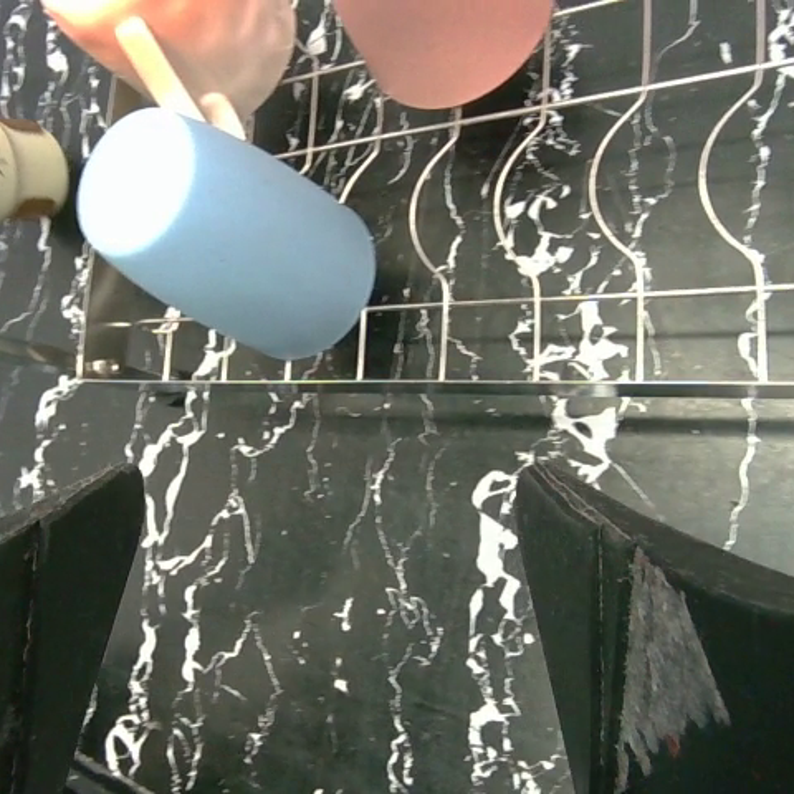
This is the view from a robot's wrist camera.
1. quick one: in the image, would the light blue tumbler go down or up to get to the mug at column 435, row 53?
Up.
2. Is the tan cup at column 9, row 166 on the right-hand or left-hand side of the mug in this picture?
Left.
3. Which horizontal direction in the frame leads the tan cup to the light blue tumbler?
Right.
4. Is the light blue tumbler a place that the tan cup reaches by moving closer to the camera or farther from the camera?
Closer.
5. Is the light blue tumbler too wide to fit between gripper fingers that open to 12 cm? (Y/N)
N.
6. to bring the tan cup to the mug, closer to camera or farther from camera?
Closer.
